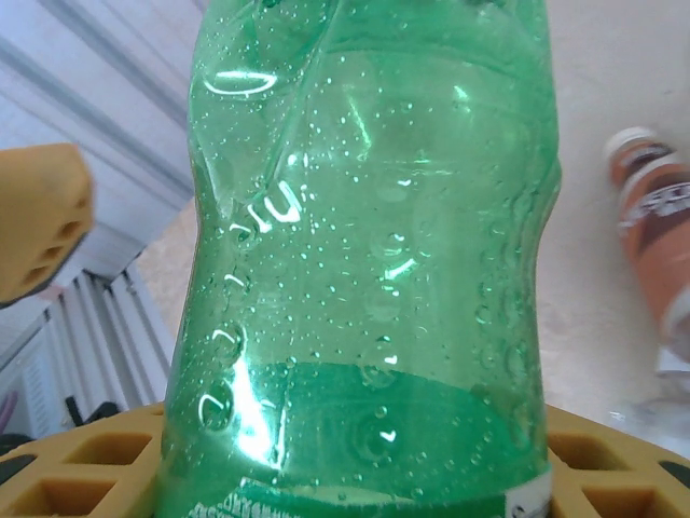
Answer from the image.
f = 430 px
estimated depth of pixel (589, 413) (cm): 25.4
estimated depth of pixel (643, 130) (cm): 28.0
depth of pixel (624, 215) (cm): 23.7
